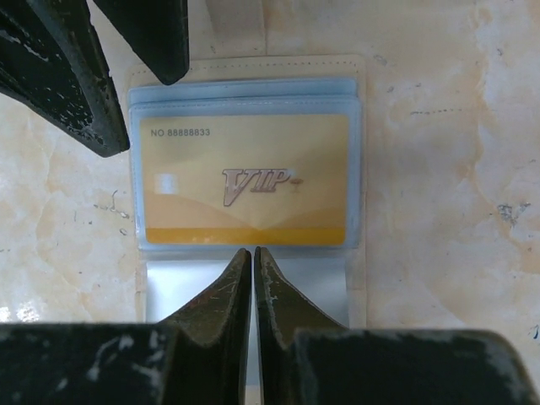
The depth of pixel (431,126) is 15.8 cm.
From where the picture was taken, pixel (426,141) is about 15.9 cm away.
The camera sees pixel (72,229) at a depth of 16.8 cm.
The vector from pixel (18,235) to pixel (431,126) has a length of 19.6 cm.
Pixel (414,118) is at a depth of 15.8 cm.
